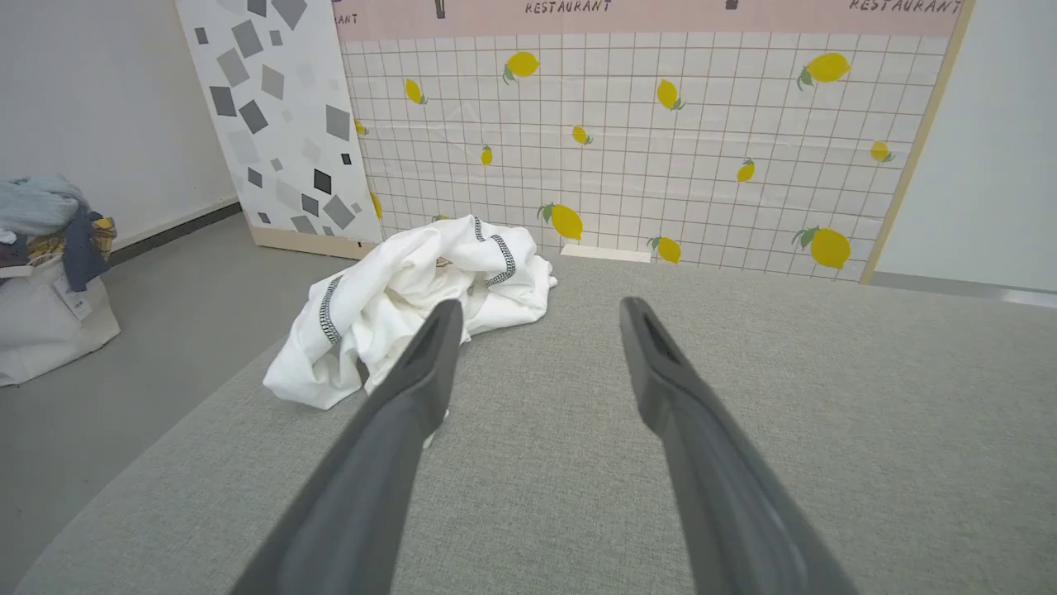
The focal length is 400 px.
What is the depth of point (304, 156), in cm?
116.8
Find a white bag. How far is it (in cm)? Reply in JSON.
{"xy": [78, 315], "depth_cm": 91.9}
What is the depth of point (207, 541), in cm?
23.2
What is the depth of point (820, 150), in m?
0.786
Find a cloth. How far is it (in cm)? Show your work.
Location: (372, 302)
Opposite edges: (275, 359), (536, 247)
Size in pixels = sqrt((536 - 275)^2 + (359 - 247)^2) = 284 px
Real size ≈ 23.2 cm
Depth = focal length * real size / size in pixels = 400 * 23.2 / 284 = 32.7 cm
